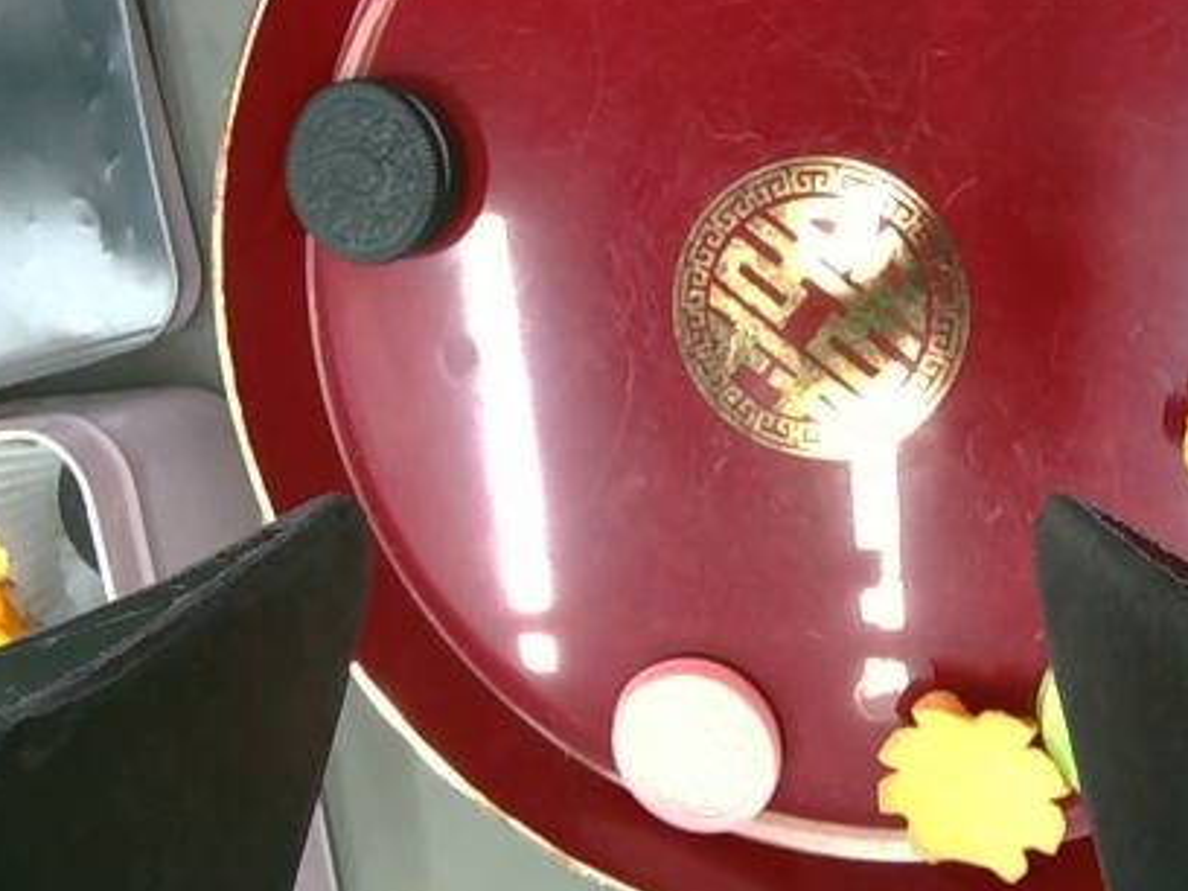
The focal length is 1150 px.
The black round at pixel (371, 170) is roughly 4.6 cm across.
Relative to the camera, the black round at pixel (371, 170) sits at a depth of 27.9 cm.
